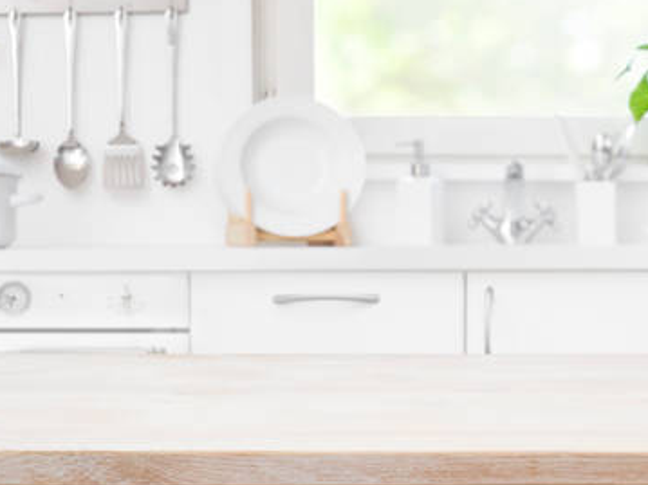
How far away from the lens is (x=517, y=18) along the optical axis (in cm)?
254

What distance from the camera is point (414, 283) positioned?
183 cm

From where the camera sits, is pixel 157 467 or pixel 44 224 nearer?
pixel 157 467

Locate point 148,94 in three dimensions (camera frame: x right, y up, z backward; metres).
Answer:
(-0.44, 0.37, -2.38)

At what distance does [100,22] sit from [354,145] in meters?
0.73

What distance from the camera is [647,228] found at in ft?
8.09

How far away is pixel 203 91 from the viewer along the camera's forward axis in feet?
7.83

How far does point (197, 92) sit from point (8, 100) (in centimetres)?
47

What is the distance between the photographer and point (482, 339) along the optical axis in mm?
1834

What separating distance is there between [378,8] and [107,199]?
851 millimetres

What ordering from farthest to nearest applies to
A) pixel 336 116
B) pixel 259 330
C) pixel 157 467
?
pixel 336 116 → pixel 259 330 → pixel 157 467

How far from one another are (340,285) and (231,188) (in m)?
0.43

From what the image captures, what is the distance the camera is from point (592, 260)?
6.01 ft

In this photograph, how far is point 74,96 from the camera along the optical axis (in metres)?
2.36

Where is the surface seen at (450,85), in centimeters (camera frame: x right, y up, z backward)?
(32, 41, -252)

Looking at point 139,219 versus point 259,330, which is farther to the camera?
point 139,219

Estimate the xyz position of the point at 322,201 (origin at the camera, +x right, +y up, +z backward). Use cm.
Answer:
(0, 9, -218)

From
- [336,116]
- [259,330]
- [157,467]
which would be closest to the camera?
[157,467]

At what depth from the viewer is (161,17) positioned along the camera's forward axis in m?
2.37

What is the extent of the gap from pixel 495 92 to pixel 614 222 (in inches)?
18.5

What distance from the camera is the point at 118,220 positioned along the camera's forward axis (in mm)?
2370

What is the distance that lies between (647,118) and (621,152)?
26 cm
